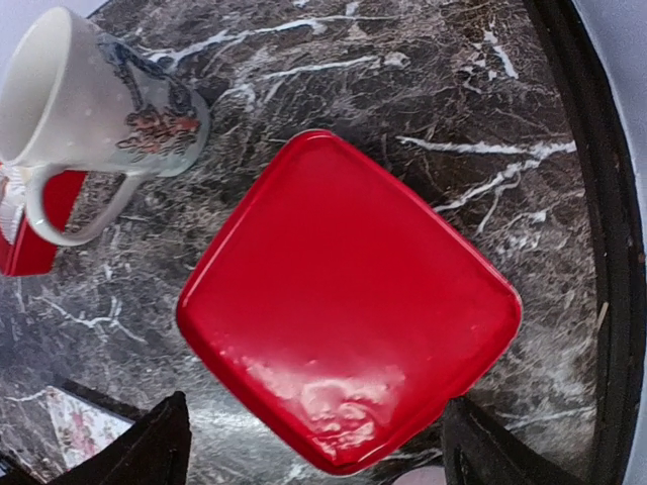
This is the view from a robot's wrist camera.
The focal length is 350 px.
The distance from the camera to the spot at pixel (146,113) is 0.177 meters.
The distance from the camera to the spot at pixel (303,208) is 0.223 meters.
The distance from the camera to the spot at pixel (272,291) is 0.232 meters.
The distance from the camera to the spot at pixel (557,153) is 0.173 meters.
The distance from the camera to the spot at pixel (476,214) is 0.192 meters.
